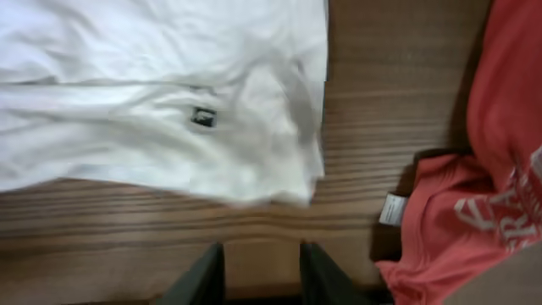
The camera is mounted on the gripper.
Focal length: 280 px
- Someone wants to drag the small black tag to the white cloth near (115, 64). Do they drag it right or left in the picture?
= left
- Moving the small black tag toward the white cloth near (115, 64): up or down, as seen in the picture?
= up
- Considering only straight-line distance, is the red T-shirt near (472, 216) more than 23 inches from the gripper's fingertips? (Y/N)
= N
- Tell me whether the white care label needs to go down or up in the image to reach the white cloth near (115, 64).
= up
